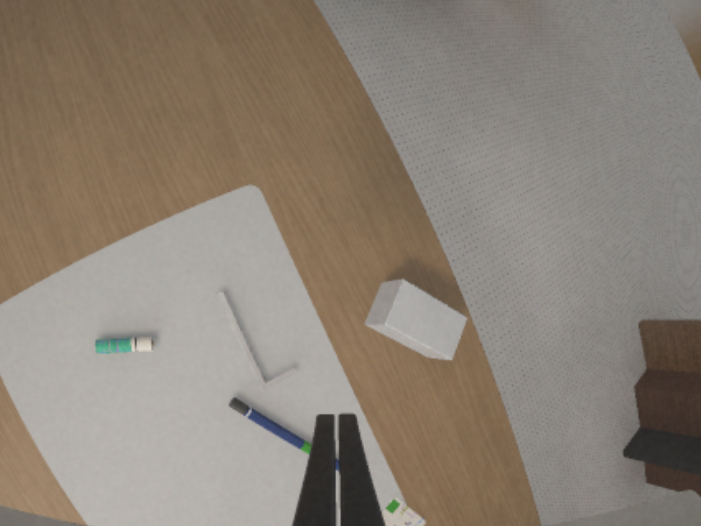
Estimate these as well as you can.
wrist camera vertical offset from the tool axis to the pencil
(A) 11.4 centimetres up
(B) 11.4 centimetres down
(B) 11.4 centimetres down
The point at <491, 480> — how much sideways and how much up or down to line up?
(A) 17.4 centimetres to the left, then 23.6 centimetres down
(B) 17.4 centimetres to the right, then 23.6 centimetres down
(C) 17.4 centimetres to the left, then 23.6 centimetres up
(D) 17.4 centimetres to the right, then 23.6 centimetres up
(B) 17.4 centimetres to the right, then 23.6 centimetres down
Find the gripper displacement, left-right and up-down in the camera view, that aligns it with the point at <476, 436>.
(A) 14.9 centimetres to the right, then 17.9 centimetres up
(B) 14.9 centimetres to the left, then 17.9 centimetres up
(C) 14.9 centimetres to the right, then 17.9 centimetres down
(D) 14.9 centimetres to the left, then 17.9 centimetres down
(C) 14.9 centimetres to the right, then 17.9 centimetres down
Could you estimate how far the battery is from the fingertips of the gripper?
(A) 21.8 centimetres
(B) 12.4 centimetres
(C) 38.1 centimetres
(A) 21.8 centimetres
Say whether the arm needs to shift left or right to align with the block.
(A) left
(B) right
(B) right
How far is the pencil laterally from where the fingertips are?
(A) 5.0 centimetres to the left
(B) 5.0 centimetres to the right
(A) 5.0 centimetres to the left
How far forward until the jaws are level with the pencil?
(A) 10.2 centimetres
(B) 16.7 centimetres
(B) 16.7 centimetres
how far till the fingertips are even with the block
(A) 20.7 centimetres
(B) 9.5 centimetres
(A) 20.7 centimetres
